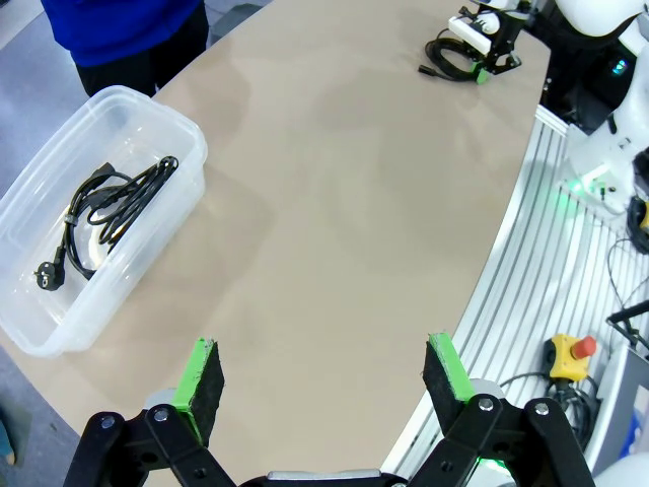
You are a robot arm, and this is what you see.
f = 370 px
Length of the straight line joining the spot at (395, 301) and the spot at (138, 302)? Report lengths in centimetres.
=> 33.5 centimetres.
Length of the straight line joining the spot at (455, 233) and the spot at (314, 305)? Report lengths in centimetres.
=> 22.7 centimetres.
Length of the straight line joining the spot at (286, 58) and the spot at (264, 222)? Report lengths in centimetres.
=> 32.9 centimetres.
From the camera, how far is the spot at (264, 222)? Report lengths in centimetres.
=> 48.6 centimetres.
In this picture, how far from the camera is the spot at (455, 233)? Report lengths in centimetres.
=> 50.6 centimetres.
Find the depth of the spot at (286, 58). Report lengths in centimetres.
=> 60.0 centimetres.
